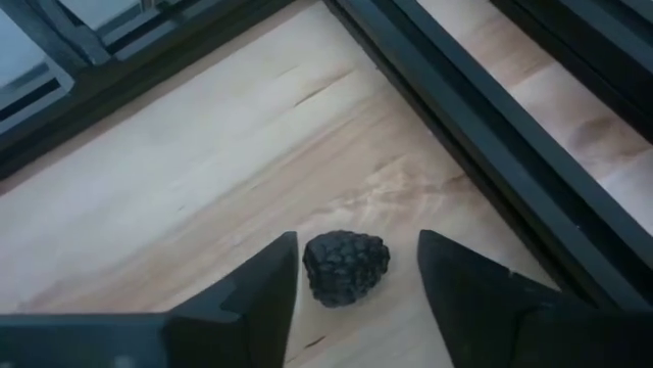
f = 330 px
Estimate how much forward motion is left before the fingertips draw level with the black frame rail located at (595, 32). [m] Close to 0.023 meters.
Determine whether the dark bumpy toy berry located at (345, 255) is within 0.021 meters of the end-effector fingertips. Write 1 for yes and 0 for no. 1
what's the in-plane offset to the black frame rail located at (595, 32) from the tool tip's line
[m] The move is 0.077 meters right and 0.065 meters up.
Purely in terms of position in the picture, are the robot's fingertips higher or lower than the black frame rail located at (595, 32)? In the picture, the robot's fingertips appear lower than the black frame rail located at (595, 32).
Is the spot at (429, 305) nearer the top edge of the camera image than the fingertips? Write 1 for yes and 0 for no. 0.
